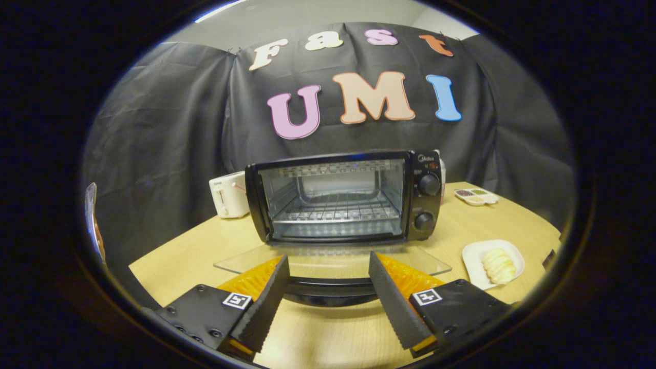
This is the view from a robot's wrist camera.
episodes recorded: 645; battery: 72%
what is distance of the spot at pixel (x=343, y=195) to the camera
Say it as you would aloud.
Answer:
Fifty-one centimetres.
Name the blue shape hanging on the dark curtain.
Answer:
the letter I
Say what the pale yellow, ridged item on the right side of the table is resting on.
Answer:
a white plate
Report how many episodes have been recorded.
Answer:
645 episodes
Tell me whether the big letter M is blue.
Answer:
no, it's orange
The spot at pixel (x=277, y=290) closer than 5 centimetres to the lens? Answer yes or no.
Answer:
No.
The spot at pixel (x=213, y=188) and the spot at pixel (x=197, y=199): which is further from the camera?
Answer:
The spot at pixel (x=197, y=199).
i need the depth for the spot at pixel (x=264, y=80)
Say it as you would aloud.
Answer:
Seventy-five centimetres.
